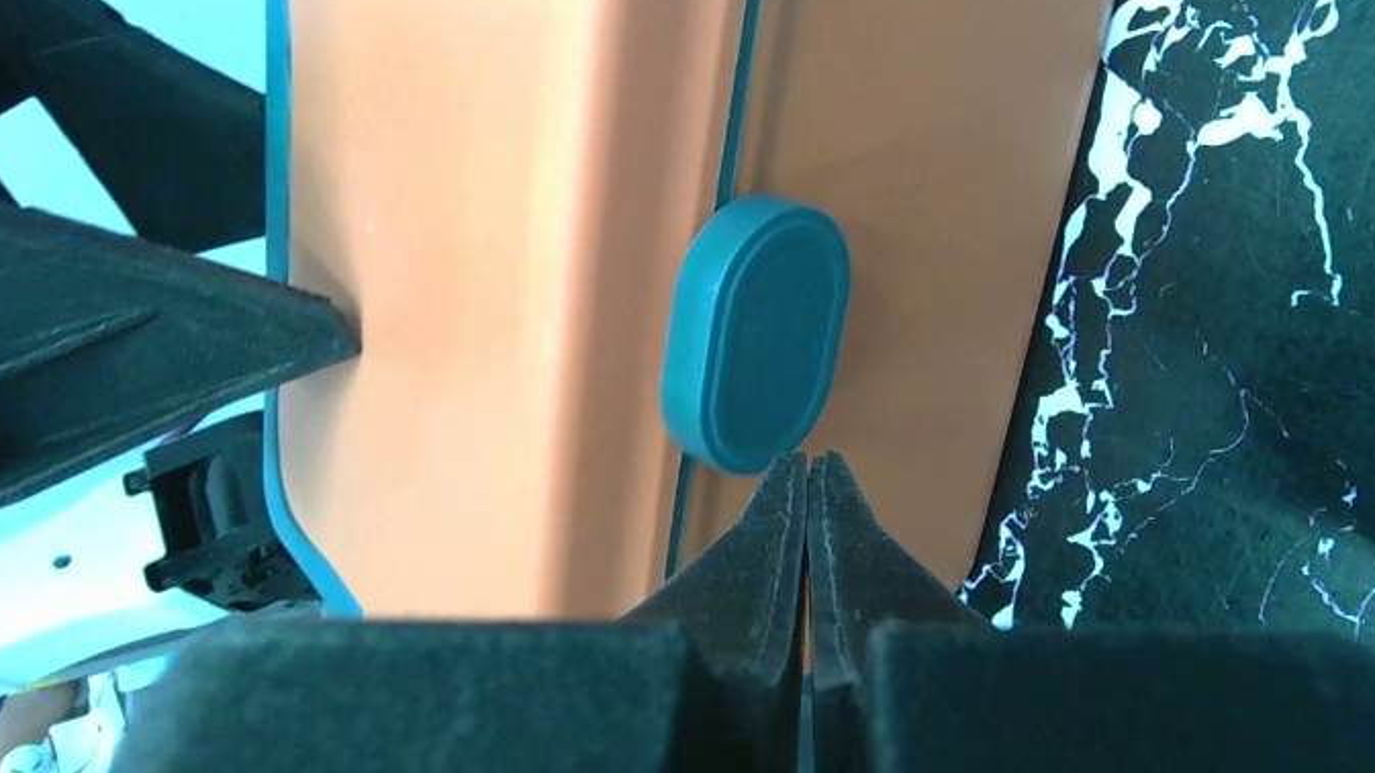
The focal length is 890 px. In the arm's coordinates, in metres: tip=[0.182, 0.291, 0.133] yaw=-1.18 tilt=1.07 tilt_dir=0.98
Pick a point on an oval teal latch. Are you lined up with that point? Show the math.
Oval teal latch: at (752, 334)
Spot straight below the gripper: (1129, 408)
Error right in the image ~ -0.007 m
Error up in the image ~ 0.022 m
Image right, in the arm's axes = (cos(yaw), sin(yaw)) = (cos(-1.18), sin(-1.18)) = (0.381, -0.925)
Image up, in the arm's axes = (-sin(yaw), cos(yaw)) = (0.925, 0.381)
Move = error right * image right + error up * image up = -0.007 * (0.381, -0.925) + 0.022 * (0.925, 0.381) = (0.018, 0.015) m
Goal = tip + move = (0.182, 0.291) + (0.018, 0.015) = (0.200, 0.306) m
Length of the move = sqrt(0.018**2 + 0.015**2) = 0.023 m
Lined up (within 0.02 m)? 0.023 >= 0.02, so no
